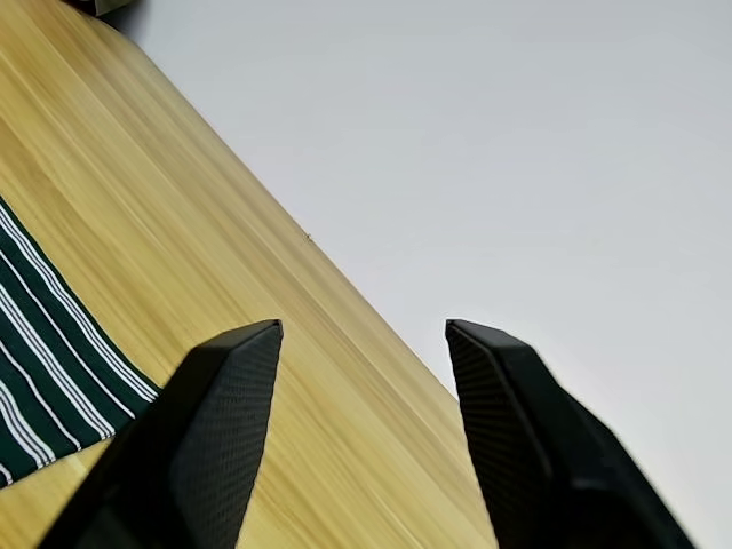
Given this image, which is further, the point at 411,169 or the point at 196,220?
the point at 411,169

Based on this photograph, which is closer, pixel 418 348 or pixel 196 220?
pixel 196 220

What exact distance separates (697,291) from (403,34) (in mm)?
707

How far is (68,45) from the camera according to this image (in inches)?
22.98

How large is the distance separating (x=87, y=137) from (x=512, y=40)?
69.8cm

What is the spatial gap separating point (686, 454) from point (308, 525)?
0.703 meters

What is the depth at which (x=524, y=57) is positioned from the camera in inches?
24.59

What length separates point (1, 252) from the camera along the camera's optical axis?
252 millimetres

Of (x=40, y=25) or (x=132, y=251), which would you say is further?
(x=40, y=25)

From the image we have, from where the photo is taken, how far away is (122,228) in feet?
1.224

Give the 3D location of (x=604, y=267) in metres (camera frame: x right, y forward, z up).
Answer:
(0.426, 0.622, 0.053)

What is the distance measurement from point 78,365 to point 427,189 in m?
0.636

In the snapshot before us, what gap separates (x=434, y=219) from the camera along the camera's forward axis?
0.718m

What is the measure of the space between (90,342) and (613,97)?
0.801m

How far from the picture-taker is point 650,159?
582 millimetres

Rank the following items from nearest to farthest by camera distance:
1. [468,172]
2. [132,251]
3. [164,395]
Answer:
[164,395] → [132,251] → [468,172]

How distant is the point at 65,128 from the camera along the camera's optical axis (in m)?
0.418

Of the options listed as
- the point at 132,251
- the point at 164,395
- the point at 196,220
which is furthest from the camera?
the point at 196,220

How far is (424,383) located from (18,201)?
2.081 ft

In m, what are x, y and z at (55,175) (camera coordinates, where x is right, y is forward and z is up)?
(-0.316, 0.351, 0.123)

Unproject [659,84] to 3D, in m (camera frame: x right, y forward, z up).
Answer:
(0.487, 0.568, 0.353)

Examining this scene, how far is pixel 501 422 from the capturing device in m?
0.067

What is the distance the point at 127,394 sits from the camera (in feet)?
0.814
